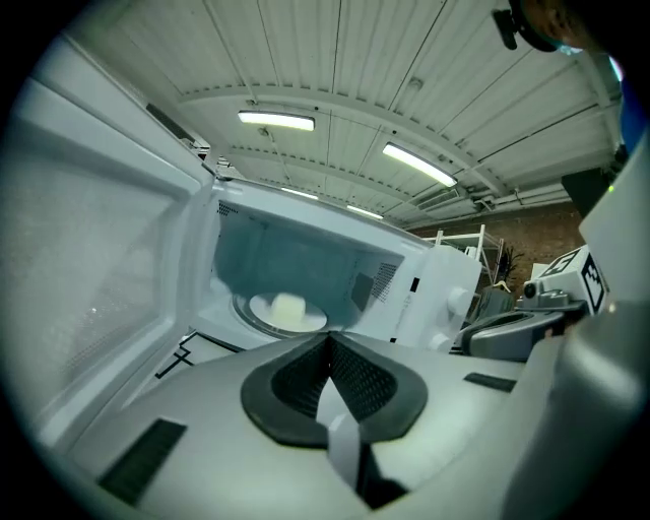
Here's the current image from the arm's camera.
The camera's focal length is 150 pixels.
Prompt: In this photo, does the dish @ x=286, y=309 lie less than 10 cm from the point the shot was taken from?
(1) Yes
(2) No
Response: 2

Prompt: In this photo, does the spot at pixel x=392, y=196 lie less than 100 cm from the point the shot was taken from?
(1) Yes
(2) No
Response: 2

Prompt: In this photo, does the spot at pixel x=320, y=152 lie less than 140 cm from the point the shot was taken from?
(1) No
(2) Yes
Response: 1

